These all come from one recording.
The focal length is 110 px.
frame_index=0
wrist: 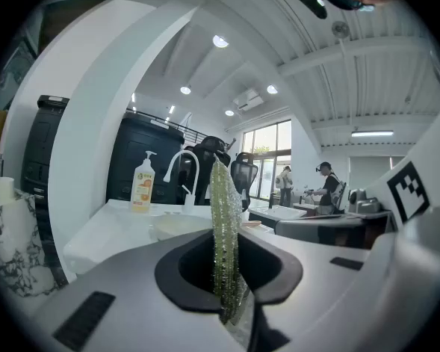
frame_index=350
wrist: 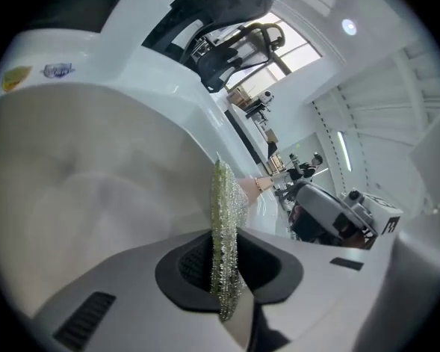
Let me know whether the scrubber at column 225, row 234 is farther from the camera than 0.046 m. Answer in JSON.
{"result": true}

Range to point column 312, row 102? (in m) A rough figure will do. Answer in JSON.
{"result_m": 2.9}

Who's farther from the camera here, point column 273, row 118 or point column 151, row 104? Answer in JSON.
{"result": "point column 273, row 118"}

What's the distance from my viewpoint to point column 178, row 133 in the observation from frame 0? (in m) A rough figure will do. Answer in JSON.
{"result_m": 0.8}

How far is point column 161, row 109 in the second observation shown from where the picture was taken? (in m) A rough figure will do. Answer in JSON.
{"result_m": 0.2}

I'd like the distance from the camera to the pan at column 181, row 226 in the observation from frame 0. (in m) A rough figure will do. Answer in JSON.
{"result_m": 0.6}

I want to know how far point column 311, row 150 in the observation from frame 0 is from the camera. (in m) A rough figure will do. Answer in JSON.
{"result_m": 3.7}

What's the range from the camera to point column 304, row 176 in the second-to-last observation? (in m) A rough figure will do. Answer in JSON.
{"result_m": 3.8}

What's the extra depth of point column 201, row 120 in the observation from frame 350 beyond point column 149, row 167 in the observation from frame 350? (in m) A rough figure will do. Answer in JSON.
{"result_m": 0.1}

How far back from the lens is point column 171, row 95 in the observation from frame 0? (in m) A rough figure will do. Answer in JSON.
{"result_m": 4.5}

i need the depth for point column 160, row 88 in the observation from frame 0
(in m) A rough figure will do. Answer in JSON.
{"result_m": 4.1}

